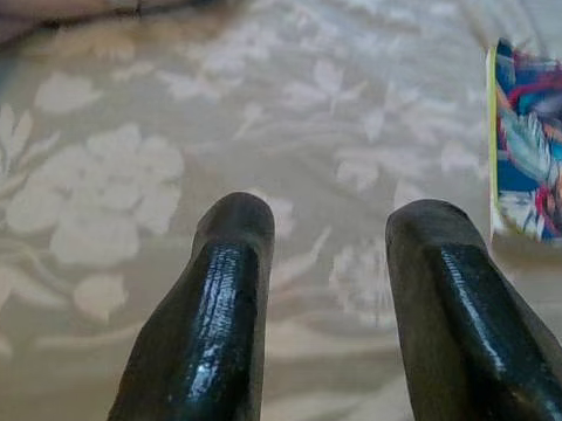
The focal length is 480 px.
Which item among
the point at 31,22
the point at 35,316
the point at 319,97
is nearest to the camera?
the point at 35,316

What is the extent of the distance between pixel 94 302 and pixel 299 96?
220mm

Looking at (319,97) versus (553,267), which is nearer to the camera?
(553,267)

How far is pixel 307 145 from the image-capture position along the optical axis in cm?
35.2

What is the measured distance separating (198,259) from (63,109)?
34.6 cm

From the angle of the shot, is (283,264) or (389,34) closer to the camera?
(283,264)

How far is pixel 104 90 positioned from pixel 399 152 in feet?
0.786

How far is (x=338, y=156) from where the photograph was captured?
346 millimetres

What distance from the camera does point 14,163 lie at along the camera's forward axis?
0.335 metres

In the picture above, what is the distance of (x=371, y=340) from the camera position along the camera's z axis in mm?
260

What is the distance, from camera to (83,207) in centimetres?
31.3

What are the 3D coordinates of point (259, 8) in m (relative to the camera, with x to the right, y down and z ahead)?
(-0.021, -0.200, 0.466)

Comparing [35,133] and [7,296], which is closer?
[7,296]

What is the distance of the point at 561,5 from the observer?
488 mm

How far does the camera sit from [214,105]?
0.378 metres

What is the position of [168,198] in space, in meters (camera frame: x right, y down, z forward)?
(-0.075, -0.008, 0.319)

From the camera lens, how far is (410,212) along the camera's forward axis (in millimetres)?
98

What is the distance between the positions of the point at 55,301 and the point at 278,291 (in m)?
0.126

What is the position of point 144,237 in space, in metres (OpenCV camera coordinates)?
(-0.085, 0.017, 0.300)

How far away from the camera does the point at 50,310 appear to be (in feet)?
0.885

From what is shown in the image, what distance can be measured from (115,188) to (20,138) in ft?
0.299

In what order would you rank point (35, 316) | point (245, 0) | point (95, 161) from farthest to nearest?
point (245, 0) > point (95, 161) > point (35, 316)

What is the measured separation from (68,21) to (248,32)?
0.169 m
